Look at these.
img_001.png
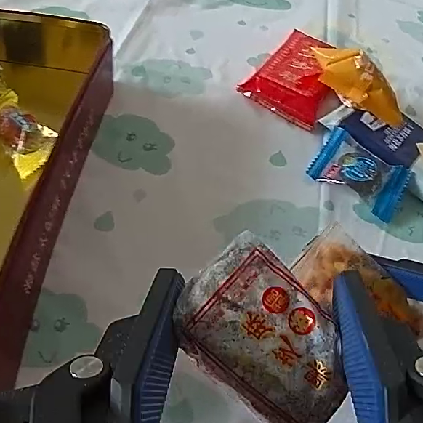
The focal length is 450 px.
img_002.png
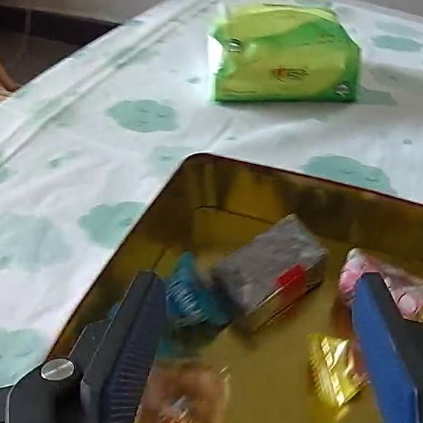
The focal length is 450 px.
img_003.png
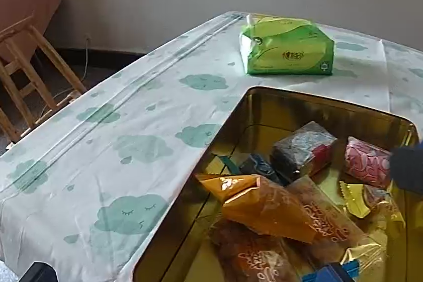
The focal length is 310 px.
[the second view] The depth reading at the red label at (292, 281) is twenty-three centimetres.
